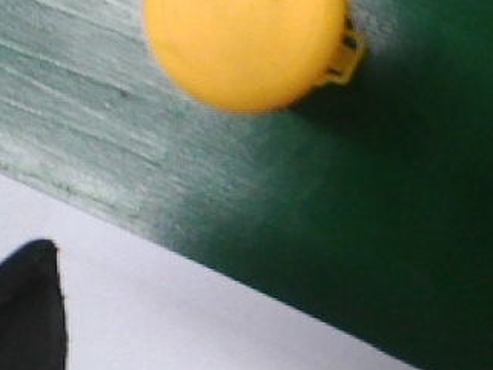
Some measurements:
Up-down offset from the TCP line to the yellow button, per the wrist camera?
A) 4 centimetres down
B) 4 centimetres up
B
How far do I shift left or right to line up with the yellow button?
1 centimetre to the left.
